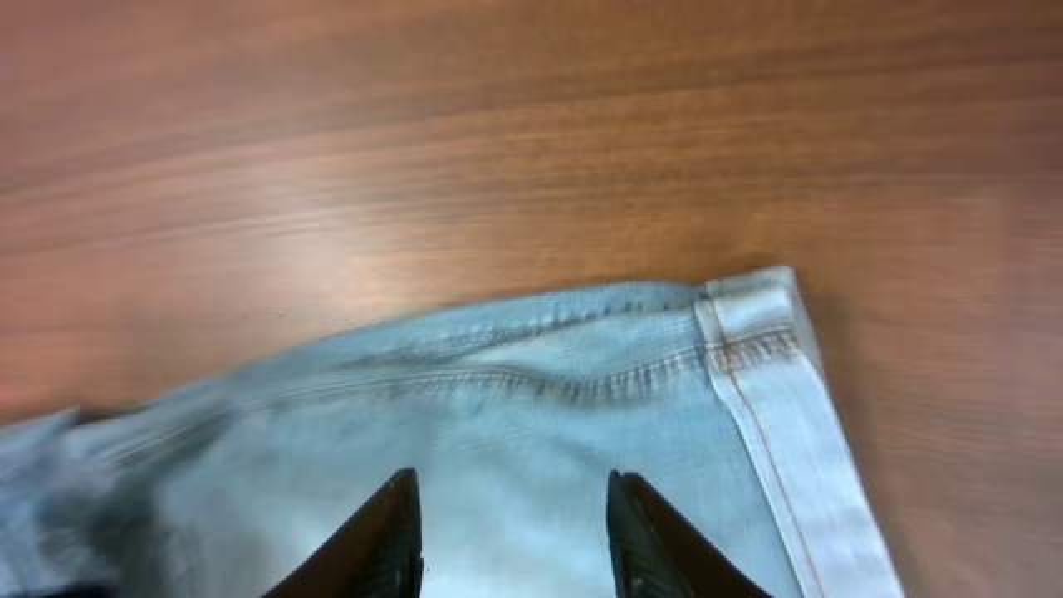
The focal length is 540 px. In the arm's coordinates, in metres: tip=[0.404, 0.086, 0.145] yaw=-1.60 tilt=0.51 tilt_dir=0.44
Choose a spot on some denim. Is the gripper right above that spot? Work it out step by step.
Denim: at (171, 500)
Spot straight below the gripper: (612, 382)
Offset right in the picture ≈ -0.257 m
Offset up in the picture ≈ -0.081 m
Picture right, in the arm's axes = (cos(yaw), sin(yaw)) = (cos(-1.60), sin(-1.60)) = (-0.029, -1.000)
Picture up, in the arm's axes = (-sin(yaw), cos(yaw)) = (1.000, -0.029)
Move = offset right × picture right + offset up × picture up = -0.257 × (-0.029, -1.000) + (-0.081) × (1.000, -0.029) = (-0.074, 0.259) m
Target = tip + move = (0.404, 0.086) + (-0.074, 0.259) = (0.330, 0.345) m
Length of the move = √((-0.074)² + 0.259²) = 0.269 m
Lined up (within 0.02 m)? 0.269 ≥ 0.02, so no
